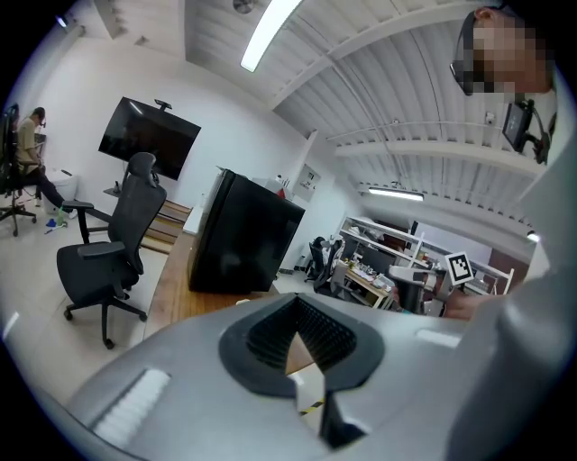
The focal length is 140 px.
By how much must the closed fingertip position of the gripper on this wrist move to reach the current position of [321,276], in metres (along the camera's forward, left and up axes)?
(1.678, -0.419, -0.611)

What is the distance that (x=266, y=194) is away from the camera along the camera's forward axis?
488mm

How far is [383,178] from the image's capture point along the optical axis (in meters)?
2.736

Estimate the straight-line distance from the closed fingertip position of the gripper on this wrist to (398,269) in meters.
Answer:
0.259

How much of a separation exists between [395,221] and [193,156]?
5.551 meters

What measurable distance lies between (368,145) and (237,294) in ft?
8.905

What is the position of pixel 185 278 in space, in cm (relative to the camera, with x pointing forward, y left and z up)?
(47.8, 44.8, -21.4)

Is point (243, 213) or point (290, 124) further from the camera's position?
point (290, 124)

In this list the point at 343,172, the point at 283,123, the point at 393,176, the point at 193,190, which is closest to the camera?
the point at 193,190

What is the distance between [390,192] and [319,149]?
1.635 meters

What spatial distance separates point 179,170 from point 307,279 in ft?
9.461

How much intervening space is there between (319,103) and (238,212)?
2249 mm

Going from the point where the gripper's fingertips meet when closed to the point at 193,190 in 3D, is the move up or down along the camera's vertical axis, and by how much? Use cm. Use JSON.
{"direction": "up", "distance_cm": 60.9}

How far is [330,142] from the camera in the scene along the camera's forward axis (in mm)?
2449

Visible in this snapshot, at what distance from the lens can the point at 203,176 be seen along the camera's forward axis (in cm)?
171.5

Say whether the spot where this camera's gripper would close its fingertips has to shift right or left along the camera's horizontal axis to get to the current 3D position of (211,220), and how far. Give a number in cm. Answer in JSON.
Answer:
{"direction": "left", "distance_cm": 26.9}

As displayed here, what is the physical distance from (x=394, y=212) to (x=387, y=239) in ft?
4.773

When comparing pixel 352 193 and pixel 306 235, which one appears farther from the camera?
pixel 352 193

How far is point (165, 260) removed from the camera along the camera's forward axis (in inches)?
52.32

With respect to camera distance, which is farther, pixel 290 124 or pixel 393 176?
pixel 393 176

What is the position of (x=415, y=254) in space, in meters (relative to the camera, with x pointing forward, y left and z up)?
(2.024, -2.363, -0.488)

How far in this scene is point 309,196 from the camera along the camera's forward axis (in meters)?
2.546

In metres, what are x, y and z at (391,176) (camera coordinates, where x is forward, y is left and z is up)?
(2.505, -2.245, 1.150)

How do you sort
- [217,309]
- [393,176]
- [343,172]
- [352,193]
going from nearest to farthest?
[217,309] → [393,176] → [343,172] → [352,193]

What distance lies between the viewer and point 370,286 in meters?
1.719

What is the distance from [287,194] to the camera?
1878mm

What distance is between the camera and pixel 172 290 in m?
0.387
